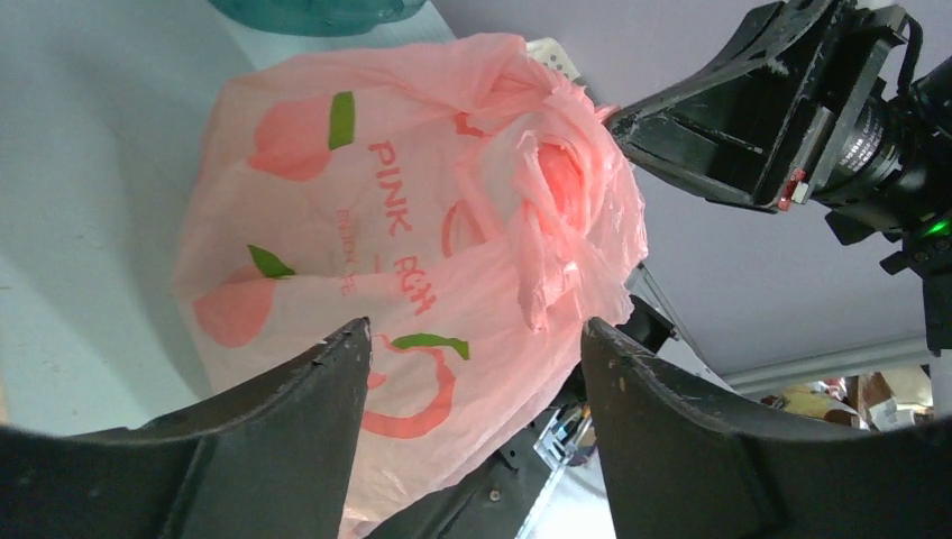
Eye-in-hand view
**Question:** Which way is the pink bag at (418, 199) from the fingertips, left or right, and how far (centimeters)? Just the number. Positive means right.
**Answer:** -3.4

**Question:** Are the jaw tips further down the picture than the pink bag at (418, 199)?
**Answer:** yes

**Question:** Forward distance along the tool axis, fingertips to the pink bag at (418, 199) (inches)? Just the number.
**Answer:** 5.2

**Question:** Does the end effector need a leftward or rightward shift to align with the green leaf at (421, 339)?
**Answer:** left

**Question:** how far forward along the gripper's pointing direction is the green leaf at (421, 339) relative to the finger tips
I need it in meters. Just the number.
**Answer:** 0.037

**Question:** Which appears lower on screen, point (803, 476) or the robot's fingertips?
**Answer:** point (803, 476)

